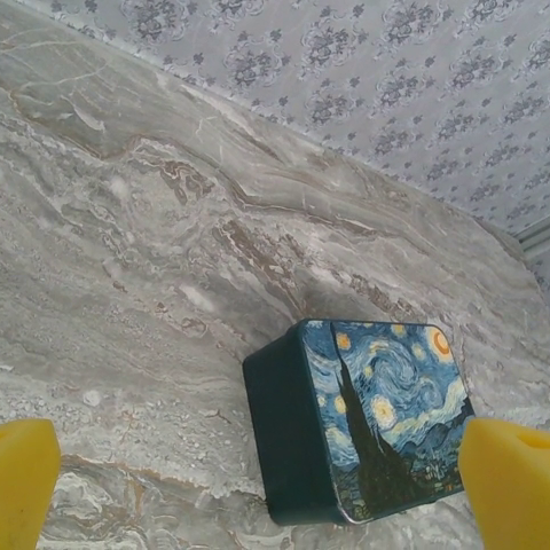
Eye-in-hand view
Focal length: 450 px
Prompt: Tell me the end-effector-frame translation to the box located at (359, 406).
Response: 68 mm to the right, then 136 mm down, then 165 mm forward.

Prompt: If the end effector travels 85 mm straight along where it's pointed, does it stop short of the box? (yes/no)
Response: yes

